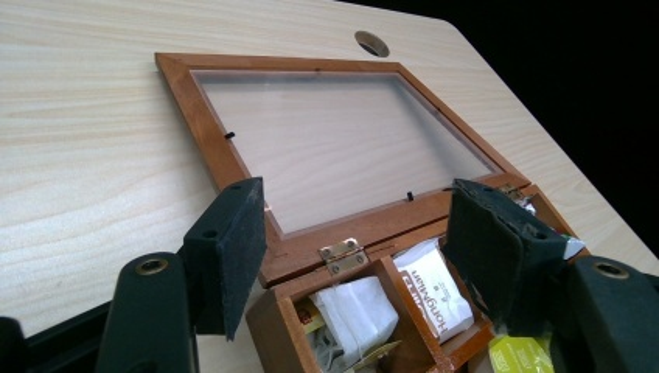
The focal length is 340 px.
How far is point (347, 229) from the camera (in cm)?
18.5
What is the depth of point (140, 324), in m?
0.052
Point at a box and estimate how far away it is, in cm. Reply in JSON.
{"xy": [334, 128], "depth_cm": 30.1}
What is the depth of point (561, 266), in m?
0.069
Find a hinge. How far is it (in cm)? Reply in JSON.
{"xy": [344, 257], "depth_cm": 17.1}
